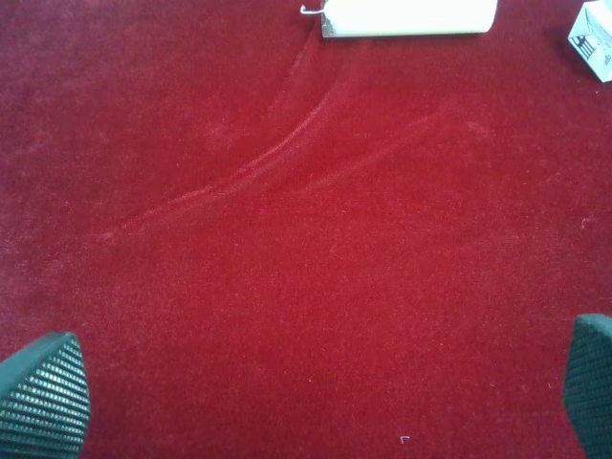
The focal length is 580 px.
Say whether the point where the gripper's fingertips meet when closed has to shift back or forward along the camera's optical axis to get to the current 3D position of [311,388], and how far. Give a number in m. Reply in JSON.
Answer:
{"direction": "forward", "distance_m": 0.242}

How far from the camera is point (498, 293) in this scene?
1.332ft

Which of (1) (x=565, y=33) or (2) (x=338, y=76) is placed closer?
(2) (x=338, y=76)

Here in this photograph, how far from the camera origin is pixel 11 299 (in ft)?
1.272

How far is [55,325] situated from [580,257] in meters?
0.365

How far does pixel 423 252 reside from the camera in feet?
1.384

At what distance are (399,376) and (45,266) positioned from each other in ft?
0.816

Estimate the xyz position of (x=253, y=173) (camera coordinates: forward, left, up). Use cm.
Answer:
(45.7, 4.3, 4.5)

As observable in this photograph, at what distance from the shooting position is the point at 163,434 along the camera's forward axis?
0.343m

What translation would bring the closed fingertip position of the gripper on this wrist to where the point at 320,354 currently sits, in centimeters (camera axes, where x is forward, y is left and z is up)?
(25.4, -0.4, -5.1)

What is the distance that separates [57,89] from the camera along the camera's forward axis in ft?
1.638

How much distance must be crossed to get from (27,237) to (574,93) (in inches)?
18.36

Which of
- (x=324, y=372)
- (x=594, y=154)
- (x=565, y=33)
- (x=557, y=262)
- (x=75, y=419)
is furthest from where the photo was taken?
(x=565, y=33)

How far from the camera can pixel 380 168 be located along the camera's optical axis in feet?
1.526

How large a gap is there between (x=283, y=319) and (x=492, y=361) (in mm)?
138

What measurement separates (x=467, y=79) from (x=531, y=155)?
97mm

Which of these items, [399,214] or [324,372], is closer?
[324,372]

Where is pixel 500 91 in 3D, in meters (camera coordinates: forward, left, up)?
(0.522, -0.170, 0.124)

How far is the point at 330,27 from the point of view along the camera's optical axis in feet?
1.771

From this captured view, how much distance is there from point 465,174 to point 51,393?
40.6cm

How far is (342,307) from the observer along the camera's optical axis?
0.394m

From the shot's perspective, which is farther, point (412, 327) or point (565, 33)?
point (565, 33)

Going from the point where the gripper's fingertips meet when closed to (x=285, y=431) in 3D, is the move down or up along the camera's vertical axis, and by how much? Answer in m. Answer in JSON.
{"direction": "down", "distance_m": 0.091}

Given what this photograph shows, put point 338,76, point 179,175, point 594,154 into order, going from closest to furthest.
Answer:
point 179,175 < point 594,154 < point 338,76

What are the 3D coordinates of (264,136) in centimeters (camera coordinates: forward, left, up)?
(47.9, 3.6, 7.8)

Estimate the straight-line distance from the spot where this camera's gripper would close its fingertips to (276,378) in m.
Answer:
0.254

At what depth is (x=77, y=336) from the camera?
1.231ft
